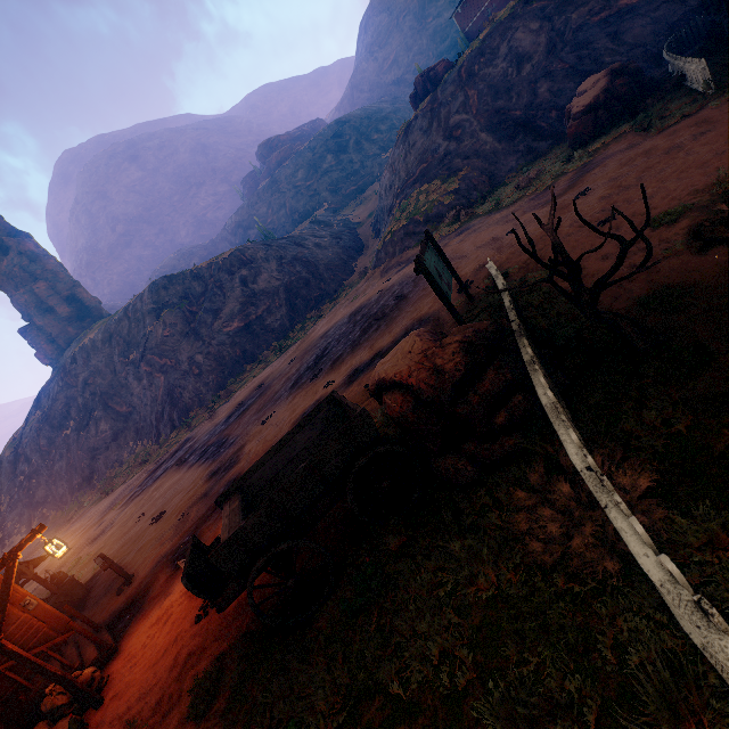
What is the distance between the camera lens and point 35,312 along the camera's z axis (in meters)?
52.8

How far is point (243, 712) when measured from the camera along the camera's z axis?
4465 mm

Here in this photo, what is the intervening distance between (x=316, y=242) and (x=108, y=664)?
126 feet

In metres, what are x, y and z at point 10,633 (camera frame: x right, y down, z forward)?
(-6.78, 5.17, 6.99)

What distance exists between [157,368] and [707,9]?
142ft

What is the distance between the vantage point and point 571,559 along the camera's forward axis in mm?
3219

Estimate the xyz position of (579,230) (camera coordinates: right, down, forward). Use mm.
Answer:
(5555, -3462, 9430)

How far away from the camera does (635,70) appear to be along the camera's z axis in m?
15.6

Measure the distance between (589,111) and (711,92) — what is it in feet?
18.4

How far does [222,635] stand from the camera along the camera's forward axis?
591cm

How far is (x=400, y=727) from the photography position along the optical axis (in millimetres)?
3248

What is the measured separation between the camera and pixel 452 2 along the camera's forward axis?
61.0m

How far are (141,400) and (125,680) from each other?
114 ft

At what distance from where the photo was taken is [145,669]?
6547 millimetres

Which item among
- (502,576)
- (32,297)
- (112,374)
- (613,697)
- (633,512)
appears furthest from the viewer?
(32,297)

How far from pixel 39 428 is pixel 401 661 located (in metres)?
54.1

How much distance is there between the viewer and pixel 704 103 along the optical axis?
10609mm

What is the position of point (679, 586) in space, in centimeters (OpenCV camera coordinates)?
(182, 128, 211)

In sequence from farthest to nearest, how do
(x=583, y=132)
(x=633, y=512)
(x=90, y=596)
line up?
(x=583, y=132), (x=90, y=596), (x=633, y=512)

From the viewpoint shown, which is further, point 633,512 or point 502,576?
point 502,576

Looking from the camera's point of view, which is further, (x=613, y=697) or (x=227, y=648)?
(x=227, y=648)

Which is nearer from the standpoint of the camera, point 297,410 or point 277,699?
point 277,699

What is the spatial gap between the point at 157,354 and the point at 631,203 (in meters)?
37.7
